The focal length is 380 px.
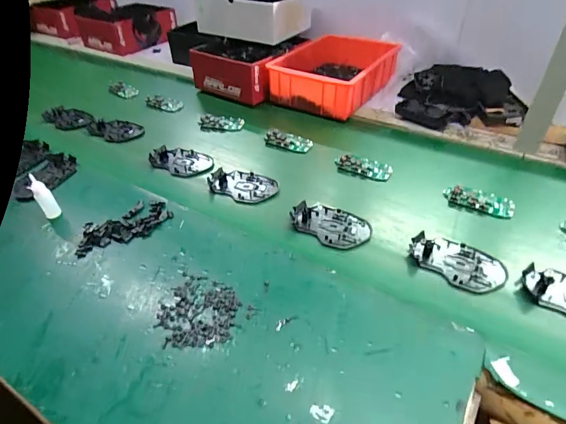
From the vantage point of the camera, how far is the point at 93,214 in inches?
22.82

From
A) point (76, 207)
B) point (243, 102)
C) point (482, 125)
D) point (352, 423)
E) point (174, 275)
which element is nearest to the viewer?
point (352, 423)

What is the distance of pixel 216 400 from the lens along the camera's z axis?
0.374 metres

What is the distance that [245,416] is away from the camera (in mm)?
359

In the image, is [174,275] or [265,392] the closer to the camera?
[265,392]

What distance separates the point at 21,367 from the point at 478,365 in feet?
1.580

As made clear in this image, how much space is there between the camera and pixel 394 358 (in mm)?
401

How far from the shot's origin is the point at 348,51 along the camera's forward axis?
936 mm

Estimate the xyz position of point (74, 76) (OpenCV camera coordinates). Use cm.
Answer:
(-64.2, -41.6, 116.0)

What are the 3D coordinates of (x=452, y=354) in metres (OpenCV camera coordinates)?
(0.178, 0.150, 0.396)

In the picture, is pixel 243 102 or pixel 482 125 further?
pixel 243 102

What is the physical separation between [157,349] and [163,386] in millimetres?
43

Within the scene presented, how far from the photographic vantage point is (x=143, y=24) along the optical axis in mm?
1221

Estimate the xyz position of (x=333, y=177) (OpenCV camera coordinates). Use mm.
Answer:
(88, -61, 658)

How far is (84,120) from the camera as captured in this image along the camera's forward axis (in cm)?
82.4

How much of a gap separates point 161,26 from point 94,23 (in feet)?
0.637

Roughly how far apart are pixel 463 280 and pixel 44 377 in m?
0.489

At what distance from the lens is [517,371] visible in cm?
38.0

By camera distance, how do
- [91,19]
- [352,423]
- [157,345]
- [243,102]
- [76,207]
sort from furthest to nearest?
[91,19], [243,102], [76,207], [157,345], [352,423]

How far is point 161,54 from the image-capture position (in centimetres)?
118.2

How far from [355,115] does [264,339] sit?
563mm

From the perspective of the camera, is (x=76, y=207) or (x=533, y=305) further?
(x=76, y=207)

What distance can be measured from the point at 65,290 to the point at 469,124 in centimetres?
75.6
